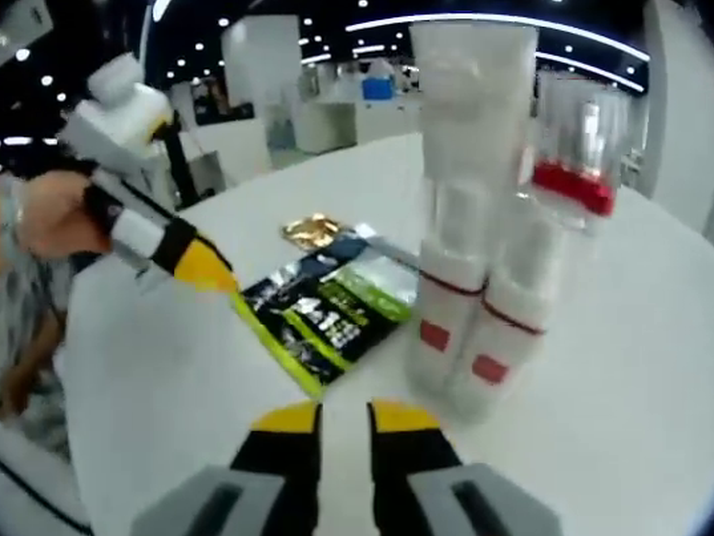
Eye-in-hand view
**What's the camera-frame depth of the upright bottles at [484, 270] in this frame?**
9.3 cm

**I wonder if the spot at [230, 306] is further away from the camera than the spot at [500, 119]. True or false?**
true

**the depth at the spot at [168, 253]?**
14.7 cm

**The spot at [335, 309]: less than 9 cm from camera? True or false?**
false

